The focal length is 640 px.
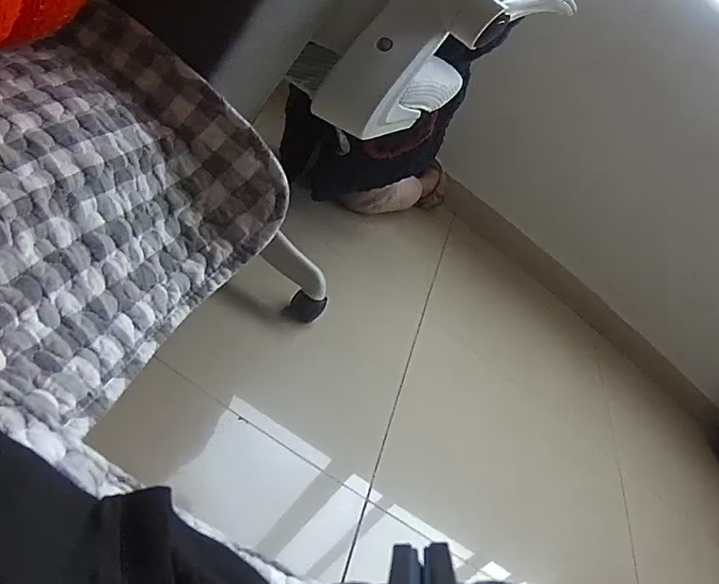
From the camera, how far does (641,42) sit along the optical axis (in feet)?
5.291

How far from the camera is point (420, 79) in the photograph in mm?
699

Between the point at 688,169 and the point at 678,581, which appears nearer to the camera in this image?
the point at 678,581

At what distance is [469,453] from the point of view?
102.3cm

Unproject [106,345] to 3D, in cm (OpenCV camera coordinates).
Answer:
(-12.1, 2.2, 29.0)

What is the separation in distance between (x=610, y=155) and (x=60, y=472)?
72.47 inches

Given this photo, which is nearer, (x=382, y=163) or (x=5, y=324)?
(x=5, y=324)

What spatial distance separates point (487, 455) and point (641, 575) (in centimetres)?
40.6

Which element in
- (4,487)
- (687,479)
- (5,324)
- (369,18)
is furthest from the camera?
(687,479)

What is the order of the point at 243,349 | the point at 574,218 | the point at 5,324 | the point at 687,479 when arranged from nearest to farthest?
the point at 5,324, the point at 243,349, the point at 687,479, the point at 574,218

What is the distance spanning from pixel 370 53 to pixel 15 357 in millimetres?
465

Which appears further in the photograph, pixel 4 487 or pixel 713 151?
pixel 713 151

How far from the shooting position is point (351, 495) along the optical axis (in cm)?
79.0

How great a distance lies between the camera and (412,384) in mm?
1075

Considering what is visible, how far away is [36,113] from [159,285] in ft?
0.418

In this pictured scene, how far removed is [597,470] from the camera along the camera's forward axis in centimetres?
124.7

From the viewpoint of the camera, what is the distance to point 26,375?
227mm

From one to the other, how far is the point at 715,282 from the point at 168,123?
1.854m

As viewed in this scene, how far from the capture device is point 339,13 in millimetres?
585

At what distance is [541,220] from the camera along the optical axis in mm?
1874

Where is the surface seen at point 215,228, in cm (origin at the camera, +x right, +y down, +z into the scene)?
(-9.5, -4.4, 41.7)

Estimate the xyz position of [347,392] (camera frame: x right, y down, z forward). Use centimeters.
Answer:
(-1.8, 14.9, 95.1)

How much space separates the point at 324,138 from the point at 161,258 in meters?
0.871
